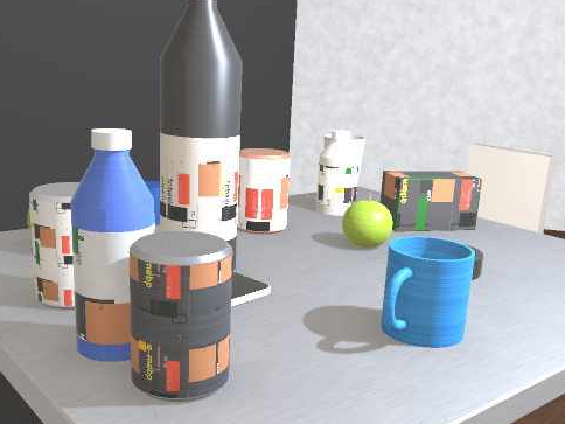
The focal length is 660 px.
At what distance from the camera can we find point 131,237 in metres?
0.511

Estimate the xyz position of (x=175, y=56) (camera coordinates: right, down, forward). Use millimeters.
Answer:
(-109, -158, 683)

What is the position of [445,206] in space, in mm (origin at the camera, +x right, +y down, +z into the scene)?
(241, -8, 980)

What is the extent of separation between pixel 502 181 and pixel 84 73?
163.3cm

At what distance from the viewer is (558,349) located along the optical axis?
595 millimetres

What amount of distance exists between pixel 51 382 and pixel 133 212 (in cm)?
14.2

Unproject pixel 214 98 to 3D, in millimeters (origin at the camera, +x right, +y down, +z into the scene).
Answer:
(-70, -117, 690)

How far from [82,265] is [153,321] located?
3.73 inches

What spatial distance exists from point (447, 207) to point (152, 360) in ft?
2.059

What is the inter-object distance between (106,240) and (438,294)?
283 millimetres

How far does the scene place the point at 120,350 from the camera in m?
0.528

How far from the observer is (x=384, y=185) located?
1.007 metres

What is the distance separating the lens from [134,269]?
46.0 cm

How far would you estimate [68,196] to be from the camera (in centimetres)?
60.3

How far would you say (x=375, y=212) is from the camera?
85.3cm

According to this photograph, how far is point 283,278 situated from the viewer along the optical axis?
745 millimetres

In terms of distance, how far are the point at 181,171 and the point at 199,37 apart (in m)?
0.137

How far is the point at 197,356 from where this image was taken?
46.5 centimetres
